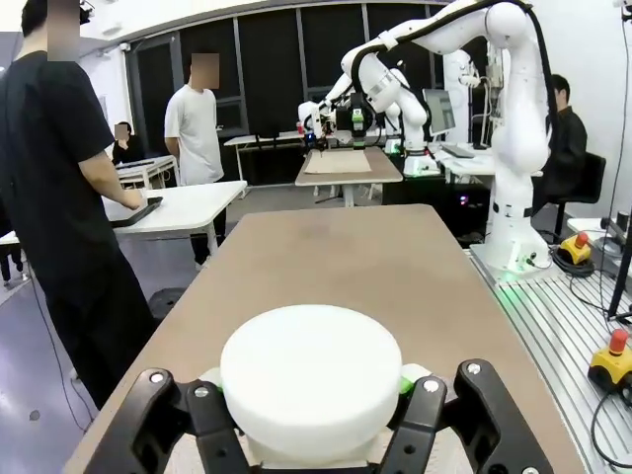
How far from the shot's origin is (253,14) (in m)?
3.929

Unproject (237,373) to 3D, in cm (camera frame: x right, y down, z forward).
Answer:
(-2.3, 3.9, 10.2)

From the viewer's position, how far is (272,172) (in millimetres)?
4873

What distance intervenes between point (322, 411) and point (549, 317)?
0.829 meters

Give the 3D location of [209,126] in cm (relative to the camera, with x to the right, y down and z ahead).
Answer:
(-76.4, -85.1, 243.9)

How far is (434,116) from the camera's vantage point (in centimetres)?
264.5

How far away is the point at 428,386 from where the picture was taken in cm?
10.6

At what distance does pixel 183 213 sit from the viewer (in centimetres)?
122.1

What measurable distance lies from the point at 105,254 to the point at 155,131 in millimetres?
4372

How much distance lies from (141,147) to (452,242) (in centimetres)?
477.0

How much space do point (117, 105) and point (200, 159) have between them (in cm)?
311.9

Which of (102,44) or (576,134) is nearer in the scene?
(576,134)

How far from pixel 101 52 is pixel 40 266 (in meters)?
4.798

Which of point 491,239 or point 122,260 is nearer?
point 491,239

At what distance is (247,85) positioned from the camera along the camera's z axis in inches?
169.72

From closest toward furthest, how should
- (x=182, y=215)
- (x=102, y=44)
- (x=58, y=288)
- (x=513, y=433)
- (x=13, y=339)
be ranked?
(x=513, y=433) < (x=58, y=288) < (x=182, y=215) < (x=13, y=339) < (x=102, y=44)

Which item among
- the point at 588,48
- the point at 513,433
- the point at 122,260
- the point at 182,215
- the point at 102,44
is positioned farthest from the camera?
the point at 102,44

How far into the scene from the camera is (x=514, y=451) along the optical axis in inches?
2.86

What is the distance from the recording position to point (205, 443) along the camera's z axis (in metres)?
0.087

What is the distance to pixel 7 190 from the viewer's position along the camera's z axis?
0.736m

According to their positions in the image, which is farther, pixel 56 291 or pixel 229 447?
pixel 56 291

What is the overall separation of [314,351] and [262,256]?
0.724 m

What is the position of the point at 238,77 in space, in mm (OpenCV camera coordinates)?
(-992, -2163, 4247)
